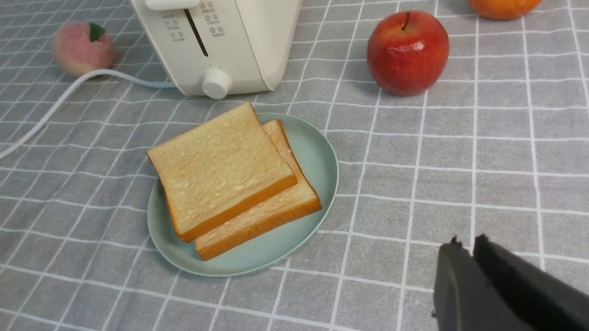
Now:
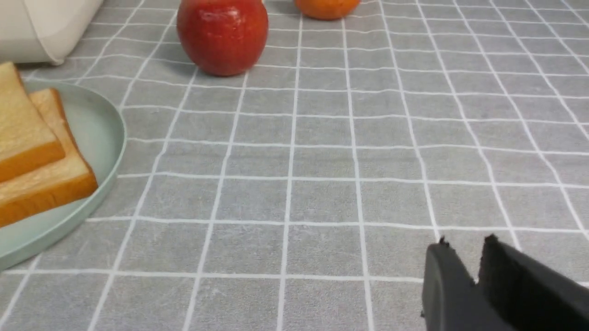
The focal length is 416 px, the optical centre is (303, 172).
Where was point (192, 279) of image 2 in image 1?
[398, 289]
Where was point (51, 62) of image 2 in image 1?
[268, 90]
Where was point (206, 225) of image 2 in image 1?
[404, 244]
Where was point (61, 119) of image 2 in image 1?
[288, 148]
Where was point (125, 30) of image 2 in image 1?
[316, 48]
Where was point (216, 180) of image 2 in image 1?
[408, 203]
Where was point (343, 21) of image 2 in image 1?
[523, 19]
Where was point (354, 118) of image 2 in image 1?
[536, 141]
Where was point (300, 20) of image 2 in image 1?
[476, 22]
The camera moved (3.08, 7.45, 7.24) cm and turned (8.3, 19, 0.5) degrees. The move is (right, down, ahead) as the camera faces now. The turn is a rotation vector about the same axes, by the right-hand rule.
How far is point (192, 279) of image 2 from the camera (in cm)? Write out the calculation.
Match in image 1: (398, 289)
Lens distortion: small
Corrected for the turn = (398, 289) rotated by (-8.3, -19, -0.5) degrees = (261, 354)
Shift in y = 354 - 279 = 75 px
Pixels from centre = 354 - 172 = 182 px
Depth = (focal length * move down - pixels from centre * move ahead) / shift = (416 * 7.45 - 182 * 7.24) / 75 = (3099.2 - 1317.68) / 75 = 1781.52 / 75 = 23.8 cm
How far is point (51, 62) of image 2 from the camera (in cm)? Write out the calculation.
Match in image 1: (268, 90)
Lens distortion: small
Corrected for the turn = (268, 90) rotated by (-8.3, -19, -0.5) degrees = (121, 148)
Shift in y = 148 - 62 = 86 px
Pixels from centre = 148 - 172 = -24 px
Depth = (focal length * move down - pixels from centre * move ahead) / shift = (416 * 7.45 - (-24) * 7.24) / 86 = (3099.2 - (-173.76)) / 86 = 3272.96 / 86 = 38.1 cm
